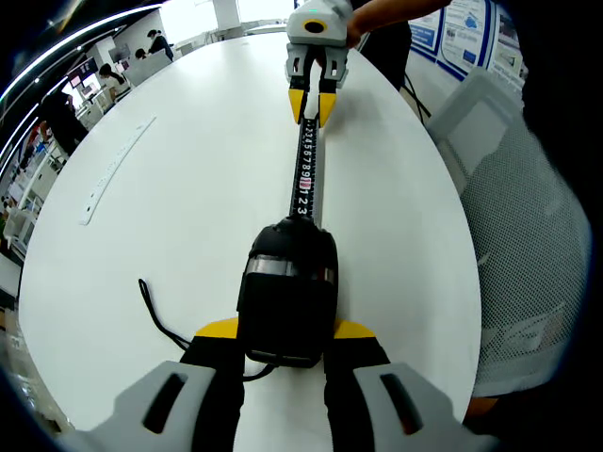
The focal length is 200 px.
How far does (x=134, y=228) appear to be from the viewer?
19.3 cm

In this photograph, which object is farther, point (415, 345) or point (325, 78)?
point (325, 78)

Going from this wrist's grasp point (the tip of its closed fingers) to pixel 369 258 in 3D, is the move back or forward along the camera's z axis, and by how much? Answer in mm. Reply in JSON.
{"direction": "forward", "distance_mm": 55}

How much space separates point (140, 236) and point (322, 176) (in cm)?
22.8

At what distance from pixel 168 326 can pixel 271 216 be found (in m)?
0.150

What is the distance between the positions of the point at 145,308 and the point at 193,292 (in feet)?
0.213

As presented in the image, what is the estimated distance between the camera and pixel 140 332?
0.137 metres

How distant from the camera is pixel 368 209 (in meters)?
0.194

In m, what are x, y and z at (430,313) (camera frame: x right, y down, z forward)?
(0.127, 0.078, 0.143)

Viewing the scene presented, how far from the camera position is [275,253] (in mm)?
86

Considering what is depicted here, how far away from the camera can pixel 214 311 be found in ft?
0.500

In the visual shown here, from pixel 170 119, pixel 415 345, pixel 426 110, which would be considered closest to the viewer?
pixel 415 345

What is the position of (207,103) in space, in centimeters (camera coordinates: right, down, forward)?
(-18.3, -26.6, 32.8)

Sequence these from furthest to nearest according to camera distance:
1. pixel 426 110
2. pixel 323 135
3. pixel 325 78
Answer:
pixel 426 110 → pixel 323 135 → pixel 325 78

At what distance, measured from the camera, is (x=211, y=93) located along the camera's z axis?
354mm

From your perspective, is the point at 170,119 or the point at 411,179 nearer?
the point at 411,179

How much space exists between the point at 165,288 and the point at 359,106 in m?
0.394

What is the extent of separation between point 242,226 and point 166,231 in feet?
0.304

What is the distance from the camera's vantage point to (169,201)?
209 millimetres

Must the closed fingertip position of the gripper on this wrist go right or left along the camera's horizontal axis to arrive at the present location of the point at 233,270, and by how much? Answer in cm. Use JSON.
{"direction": "left", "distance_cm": 5.8}

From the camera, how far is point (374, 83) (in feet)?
1.197

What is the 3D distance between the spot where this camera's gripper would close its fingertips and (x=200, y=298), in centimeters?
9.7

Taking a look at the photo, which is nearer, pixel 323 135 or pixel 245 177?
pixel 245 177

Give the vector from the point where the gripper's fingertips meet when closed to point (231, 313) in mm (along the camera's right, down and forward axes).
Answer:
(-57, 12, 36)

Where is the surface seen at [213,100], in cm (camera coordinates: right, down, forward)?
(-17.2, -27.5, 33.2)

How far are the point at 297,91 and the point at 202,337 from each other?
0.886 feet

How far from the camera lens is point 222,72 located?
444 millimetres
